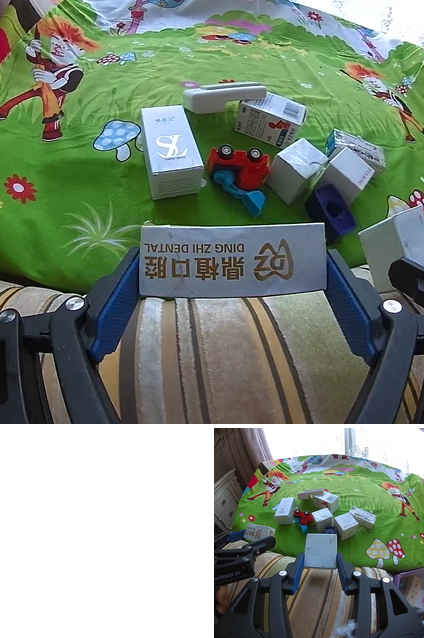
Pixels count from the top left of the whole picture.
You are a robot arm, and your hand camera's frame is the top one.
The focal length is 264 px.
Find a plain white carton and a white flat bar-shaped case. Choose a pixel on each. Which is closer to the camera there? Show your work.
Plain white carton: at (297, 168), depth ~ 21.5 cm
White flat bar-shaped case: at (222, 96), depth ~ 25.7 cm
Depths: 21.5 < 25.7
Closer: plain white carton
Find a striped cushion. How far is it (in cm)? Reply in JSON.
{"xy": [216, 354], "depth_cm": 11.3}
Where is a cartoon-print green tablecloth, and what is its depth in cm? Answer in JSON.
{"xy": [24, 192], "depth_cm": 18.9}
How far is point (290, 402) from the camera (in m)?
0.090
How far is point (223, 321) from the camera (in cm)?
13.6
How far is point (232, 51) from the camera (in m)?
0.423
